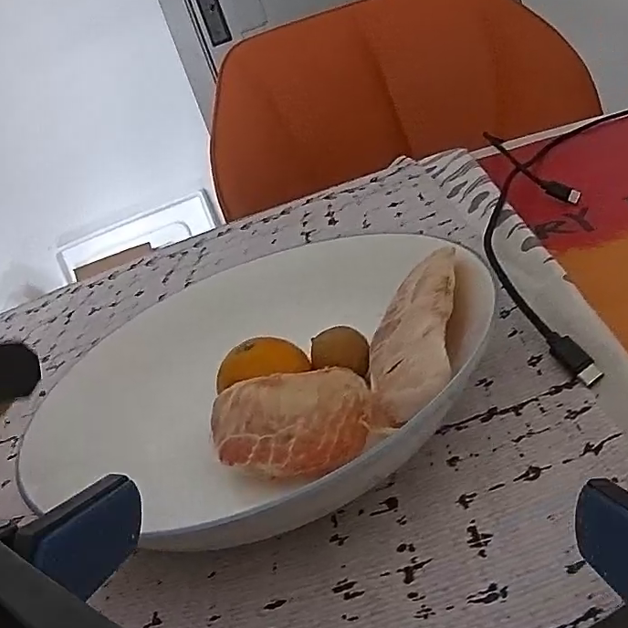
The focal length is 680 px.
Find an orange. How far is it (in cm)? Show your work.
Position in the image: (261, 356)
Edges: (218, 370), (302, 349)
Span in pixels = sqrt((302 - 218)^2 + (370 - 349)^2) = 87 px
True span: about 3.5 cm
Depth = focal length * true span / span in pixels = 680 * 3.5 / 87 = 27.4 cm
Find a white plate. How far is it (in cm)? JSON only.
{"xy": [134, 406], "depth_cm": 31.0}
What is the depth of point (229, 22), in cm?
161.9
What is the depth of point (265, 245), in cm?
49.0
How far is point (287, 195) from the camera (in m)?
0.775
